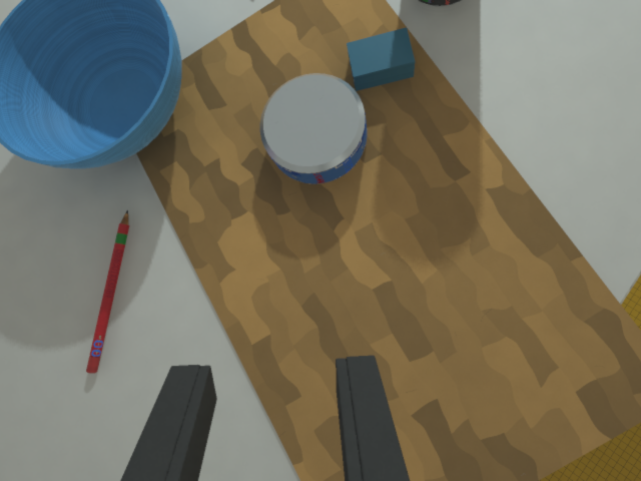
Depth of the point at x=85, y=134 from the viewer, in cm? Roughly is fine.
39 centimetres
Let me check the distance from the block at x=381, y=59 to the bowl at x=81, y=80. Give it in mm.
287 millimetres
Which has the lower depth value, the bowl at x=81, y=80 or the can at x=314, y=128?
the can
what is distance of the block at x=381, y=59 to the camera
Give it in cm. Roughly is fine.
34 centimetres
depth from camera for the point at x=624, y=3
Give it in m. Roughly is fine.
0.34 metres
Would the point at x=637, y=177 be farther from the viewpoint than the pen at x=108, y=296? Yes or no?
no
